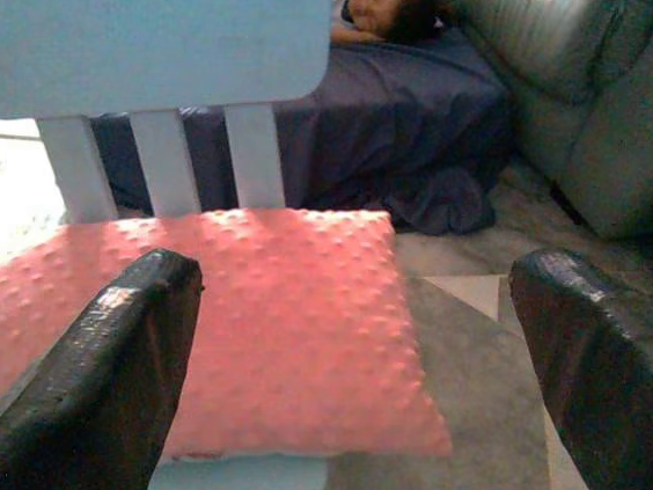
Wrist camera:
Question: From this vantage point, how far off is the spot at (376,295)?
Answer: Roughly 39.0cm

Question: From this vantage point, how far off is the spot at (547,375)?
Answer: Roughly 9.0cm

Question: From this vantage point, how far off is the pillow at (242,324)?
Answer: Roughly 36.0cm

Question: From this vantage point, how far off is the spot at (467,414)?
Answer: Roughly 67.7cm

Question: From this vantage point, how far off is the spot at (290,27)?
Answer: Roughly 38.0cm

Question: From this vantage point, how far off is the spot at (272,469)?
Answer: Roughly 34.7cm

